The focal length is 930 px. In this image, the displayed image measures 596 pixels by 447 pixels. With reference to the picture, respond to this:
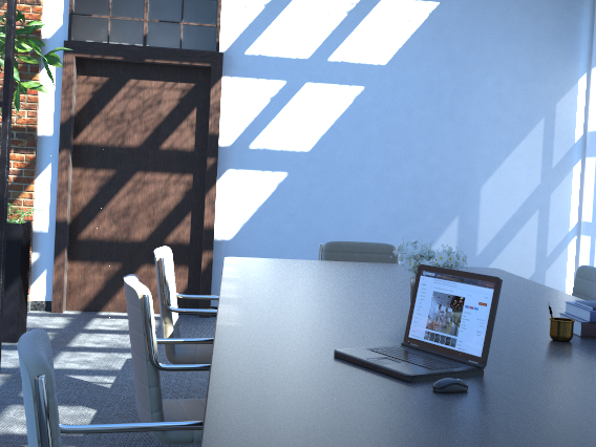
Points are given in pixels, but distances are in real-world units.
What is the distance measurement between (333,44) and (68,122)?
2494mm

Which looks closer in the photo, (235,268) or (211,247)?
(235,268)

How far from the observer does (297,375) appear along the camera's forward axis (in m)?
2.55

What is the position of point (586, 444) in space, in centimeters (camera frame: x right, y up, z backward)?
(62, -48, -196)

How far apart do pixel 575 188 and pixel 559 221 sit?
0.37 meters

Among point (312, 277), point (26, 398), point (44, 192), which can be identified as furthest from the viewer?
point (44, 192)

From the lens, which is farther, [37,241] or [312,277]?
[37,241]

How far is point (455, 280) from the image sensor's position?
282 centimetres

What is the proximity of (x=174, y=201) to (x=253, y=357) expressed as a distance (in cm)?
609

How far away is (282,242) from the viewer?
28.8 ft

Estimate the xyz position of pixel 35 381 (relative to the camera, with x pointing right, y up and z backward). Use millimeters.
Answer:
(-553, -334, -2037)

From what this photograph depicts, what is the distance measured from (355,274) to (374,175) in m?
3.61

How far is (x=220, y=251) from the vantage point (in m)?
8.75

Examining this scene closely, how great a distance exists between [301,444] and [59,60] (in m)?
5.79

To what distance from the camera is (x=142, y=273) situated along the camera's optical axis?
8771 mm

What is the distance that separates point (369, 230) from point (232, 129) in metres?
1.60

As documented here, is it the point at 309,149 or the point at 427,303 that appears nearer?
the point at 427,303

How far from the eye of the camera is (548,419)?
2.17m

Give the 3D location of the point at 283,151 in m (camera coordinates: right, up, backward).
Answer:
(-0.13, 0.67, -8.74)

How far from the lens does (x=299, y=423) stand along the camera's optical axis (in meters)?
2.06

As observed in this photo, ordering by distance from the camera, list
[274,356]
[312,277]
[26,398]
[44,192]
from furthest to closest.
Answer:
1. [44,192]
2. [312,277]
3. [274,356]
4. [26,398]

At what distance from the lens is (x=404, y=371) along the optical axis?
2.55 metres

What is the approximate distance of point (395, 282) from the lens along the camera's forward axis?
495 centimetres
